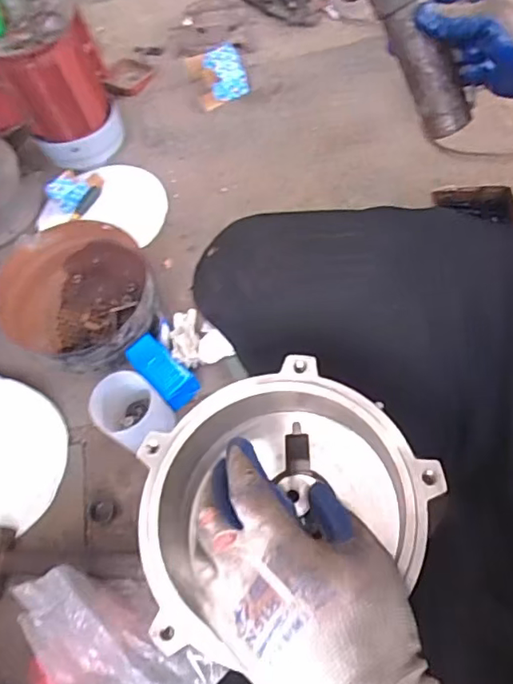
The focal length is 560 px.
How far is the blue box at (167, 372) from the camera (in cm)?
90.0
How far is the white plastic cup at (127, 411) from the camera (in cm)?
86.4
